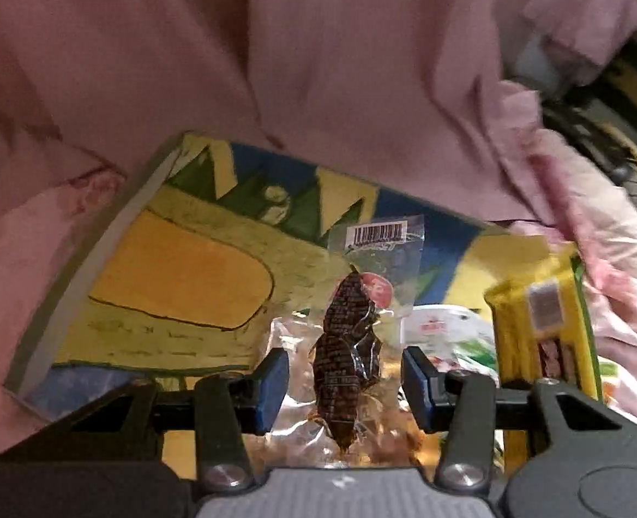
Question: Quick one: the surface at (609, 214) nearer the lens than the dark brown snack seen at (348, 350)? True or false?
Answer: False

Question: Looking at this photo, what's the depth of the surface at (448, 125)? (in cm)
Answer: Approximately 45.6 centimetres

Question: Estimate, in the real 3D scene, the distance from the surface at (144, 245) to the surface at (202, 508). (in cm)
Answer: Approximately 25.1 centimetres

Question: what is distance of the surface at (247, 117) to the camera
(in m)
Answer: Approximately 0.431 metres

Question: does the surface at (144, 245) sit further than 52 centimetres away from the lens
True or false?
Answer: False

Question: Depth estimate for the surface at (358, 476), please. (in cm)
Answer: Approximately 6.1 centimetres

